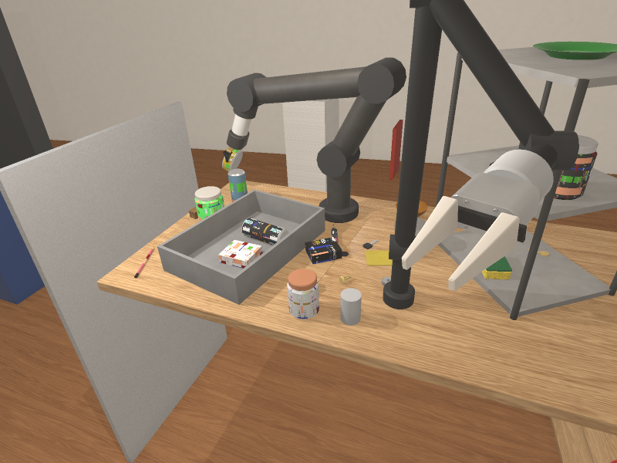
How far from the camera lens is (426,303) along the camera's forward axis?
912 mm

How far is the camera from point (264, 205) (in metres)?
1.28

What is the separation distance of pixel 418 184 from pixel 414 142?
8.7cm

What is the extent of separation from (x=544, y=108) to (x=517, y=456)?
1.27m

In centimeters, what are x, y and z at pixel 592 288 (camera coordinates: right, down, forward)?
(63.8, 12.9, 91.3)

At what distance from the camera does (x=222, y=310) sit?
91.7 centimetres

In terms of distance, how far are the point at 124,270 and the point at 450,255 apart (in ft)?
2.80

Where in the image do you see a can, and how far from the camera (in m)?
(263,231), 1.116 m

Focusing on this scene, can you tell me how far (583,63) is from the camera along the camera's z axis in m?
0.72

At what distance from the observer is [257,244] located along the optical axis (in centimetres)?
114.3

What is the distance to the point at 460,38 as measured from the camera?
0.55 meters

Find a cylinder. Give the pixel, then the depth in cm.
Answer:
(350,306), 83.5 cm

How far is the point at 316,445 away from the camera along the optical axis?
5.211 feet

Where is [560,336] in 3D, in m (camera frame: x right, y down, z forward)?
(0.505, 0.209, 0.815)

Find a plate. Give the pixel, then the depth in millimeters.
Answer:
(578,48), 830 millimeters

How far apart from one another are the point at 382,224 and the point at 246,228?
406 mm

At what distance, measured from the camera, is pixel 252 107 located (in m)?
1.20

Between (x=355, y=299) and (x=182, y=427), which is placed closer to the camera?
(x=355, y=299)

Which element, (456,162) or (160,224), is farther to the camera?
(160,224)

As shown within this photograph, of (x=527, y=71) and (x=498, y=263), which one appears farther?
(x=498, y=263)
